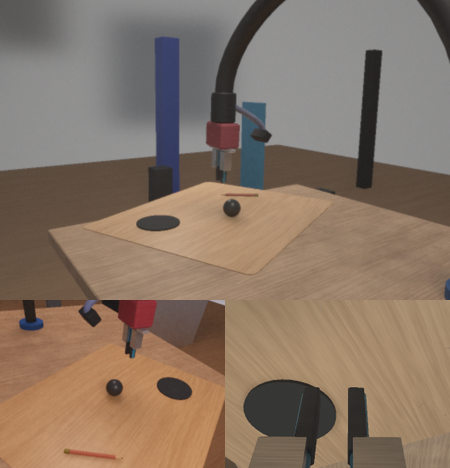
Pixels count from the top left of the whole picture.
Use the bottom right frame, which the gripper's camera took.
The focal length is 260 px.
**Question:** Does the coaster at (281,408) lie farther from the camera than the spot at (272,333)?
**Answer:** Yes.

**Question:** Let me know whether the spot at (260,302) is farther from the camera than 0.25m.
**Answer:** No.

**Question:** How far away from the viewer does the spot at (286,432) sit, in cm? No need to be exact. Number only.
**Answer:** 31

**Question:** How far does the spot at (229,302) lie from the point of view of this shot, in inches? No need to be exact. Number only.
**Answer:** 8

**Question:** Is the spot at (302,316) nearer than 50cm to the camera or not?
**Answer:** Yes.

